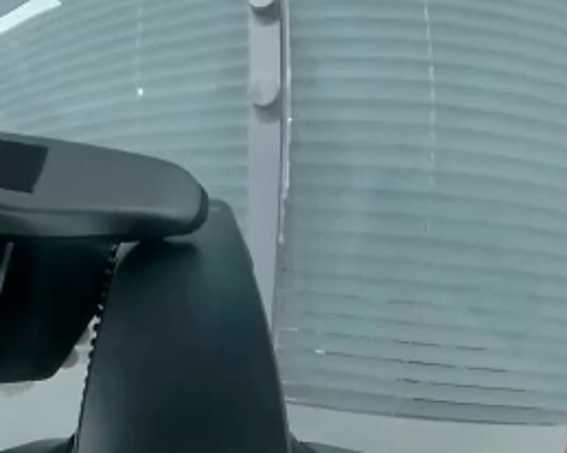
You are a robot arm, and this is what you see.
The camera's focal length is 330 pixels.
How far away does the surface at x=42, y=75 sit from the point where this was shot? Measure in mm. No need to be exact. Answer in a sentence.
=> The camera is 390 mm from the surface at x=42, y=75.
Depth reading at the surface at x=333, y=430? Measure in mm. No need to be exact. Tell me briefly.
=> Close to 315 mm.
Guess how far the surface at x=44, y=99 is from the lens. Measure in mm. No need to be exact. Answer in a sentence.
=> I'd estimate 392 mm.
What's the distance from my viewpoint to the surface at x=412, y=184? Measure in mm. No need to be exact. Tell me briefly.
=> Roughly 353 mm from the viewpoint.
